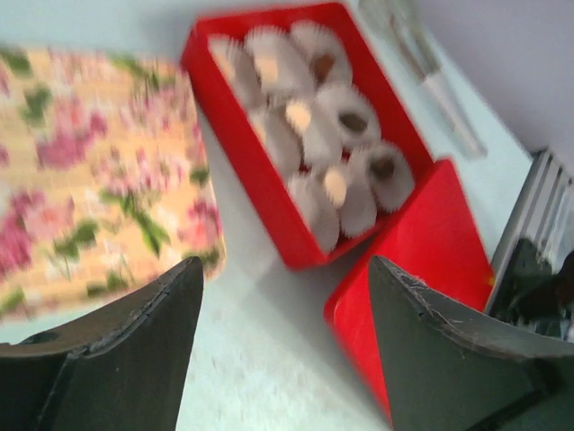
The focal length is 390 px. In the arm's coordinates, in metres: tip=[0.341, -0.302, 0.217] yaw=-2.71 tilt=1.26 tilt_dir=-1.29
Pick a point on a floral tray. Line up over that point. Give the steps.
Floral tray: pixel (61, 204)
Going straight down, the gripper lands at: (179, 313)
Offset right in the image ≈ -0.100 m
Offset up in the image ≈ 0.077 m
Image right, in the arm's axes = (cos(yaw), sin(yaw)) = (cos(-2.71), sin(-2.71)) = (-0.908, -0.418)
Image up, in the arm's axes = (-sin(yaw), cos(yaw)) = (0.418, -0.908)
Move = offset right * image right + offset up * image up = -0.100 * (-0.908, -0.418) + 0.077 * (0.418, -0.908) = (0.123, -0.028) m
Goal = tip + move = (0.341, -0.302) + (0.123, -0.028) = (0.464, -0.330) m
Length of the move = sqrt(0.123^2 + (-0.028)^2) = 0.126 m
Already lined up (within 0.02 m)? 0.126 >= 0.02, so no
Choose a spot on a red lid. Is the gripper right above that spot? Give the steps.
Red lid: pixel (429, 240)
Going straight down, the gripper lands at: (179, 313)
Offset right in the image ≈ 0.236 m
Offset up in the image ≈ 0.078 m
Image right, in the arm's axes = (cos(yaw), sin(yaw)) = (cos(-2.71), sin(-2.71)) = (-0.908, -0.418)
Image up, in the arm's axes = (-sin(yaw), cos(yaw)) = (0.418, -0.908)
Move = offset right * image right + offset up * image up = 0.236 * (-0.908, -0.418) + 0.078 * (0.418, -0.908) = (-0.182, -0.169) m
Goal = tip + move = (0.341, -0.302) + (-0.182, -0.169) = (0.159, -0.471) m
Length of the move = sqrt((-0.182)^2 + (-0.169)^2) = 0.248 m
Lined up (within 0.02 m)? 0.248 >= 0.02, so no
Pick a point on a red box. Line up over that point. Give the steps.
Red box: pixel (294, 240)
Going straight down, the gripper lands at: (179, 313)
Offset right in the image ≈ 0.089 m
Offset up in the image ≈ 0.064 m
Image right, in the arm's axes = (cos(yaw), sin(yaw)) = (cos(-2.71), sin(-2.71)) = (-0.908, -0.418)
Image up, in the arm's axes = (-sin(yaw), cos(yaw)) = (0.418, -0.908)
Move = offset right * image right + offset up * image up = 0.089 * (-0.908, -0.418) + 0.064 * (0.418, -0.908) = (-0.054, -0.095) m
Goal = tip + move = (0.341, -0.302) + (-0.054, -0.095) = (0.287, -0.397) m
Length of the move = sqrt((-0.054)^2 + (-0.095)^2) = 0.109 m
Already lined up (within 0.02 m)? 0.109 >= 0.02, so no
